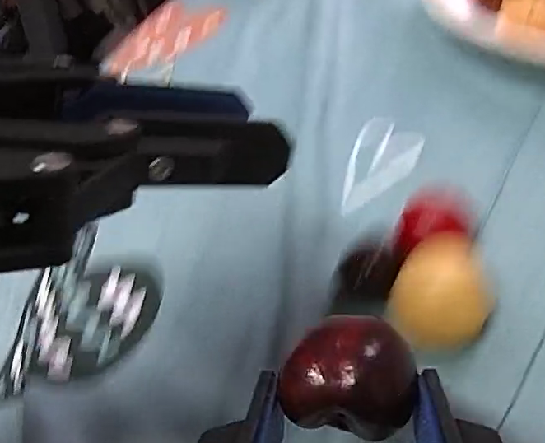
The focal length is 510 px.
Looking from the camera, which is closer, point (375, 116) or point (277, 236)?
point (277, 236)

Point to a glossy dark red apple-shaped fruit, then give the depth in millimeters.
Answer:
(347,379), 103 millimeters

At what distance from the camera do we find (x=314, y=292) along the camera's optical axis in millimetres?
233

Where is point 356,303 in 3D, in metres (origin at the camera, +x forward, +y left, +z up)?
(0.206, -0.035, -0.034)

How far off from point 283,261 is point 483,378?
11.5 centimetres

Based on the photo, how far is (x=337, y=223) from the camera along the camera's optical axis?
25.1cm

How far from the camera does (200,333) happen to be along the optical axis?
249 millimetres

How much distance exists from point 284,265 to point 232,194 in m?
0.069

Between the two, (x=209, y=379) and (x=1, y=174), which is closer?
(x=1, y=174)

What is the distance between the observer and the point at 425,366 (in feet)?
0.617

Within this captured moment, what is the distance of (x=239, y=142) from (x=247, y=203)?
0.158 metres

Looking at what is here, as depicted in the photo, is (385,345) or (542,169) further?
(542,169)

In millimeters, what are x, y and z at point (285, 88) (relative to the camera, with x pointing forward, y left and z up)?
(342, -7, 92)

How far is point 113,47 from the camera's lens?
2293mm

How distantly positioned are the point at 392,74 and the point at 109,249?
21.3 centimetres

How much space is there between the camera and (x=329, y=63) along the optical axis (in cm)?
33.7

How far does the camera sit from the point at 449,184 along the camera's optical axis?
0.764ft

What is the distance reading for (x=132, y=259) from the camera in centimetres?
30.6
